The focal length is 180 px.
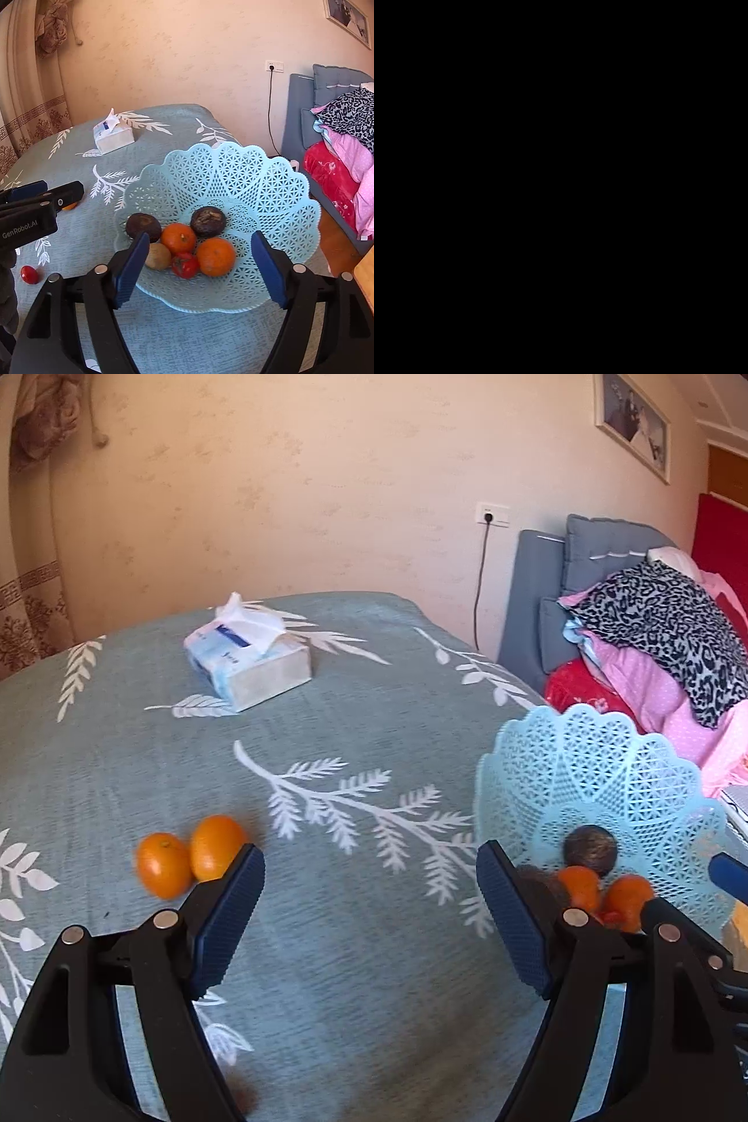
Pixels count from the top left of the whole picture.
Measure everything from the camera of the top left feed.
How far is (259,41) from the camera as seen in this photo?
0.882m

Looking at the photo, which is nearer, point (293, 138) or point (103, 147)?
point (103, 147)

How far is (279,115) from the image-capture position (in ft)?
4.178

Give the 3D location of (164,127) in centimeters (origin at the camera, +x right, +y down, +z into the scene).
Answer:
(-6.4, -16.6, 47.2)

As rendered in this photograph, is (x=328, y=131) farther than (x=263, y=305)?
Yes

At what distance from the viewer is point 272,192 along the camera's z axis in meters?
0.208

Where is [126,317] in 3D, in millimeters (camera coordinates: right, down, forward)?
(-64, 130, 135)

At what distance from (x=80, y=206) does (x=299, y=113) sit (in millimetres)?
1512

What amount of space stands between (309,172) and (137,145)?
1.262 meters

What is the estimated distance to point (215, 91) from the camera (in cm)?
110.6

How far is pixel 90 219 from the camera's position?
0.244 m

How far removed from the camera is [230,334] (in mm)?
112

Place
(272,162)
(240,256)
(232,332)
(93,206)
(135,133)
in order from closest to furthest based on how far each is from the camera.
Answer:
(232,332)
(240,256)
(272,162)
(93,206)
(135,133)

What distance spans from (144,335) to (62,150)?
54.1 cm

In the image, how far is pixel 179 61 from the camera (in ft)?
3.082

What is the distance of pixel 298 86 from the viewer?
104.3 centimetres

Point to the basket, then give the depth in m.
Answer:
(229, 172), 0.249 m

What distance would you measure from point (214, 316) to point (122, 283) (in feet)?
0.368
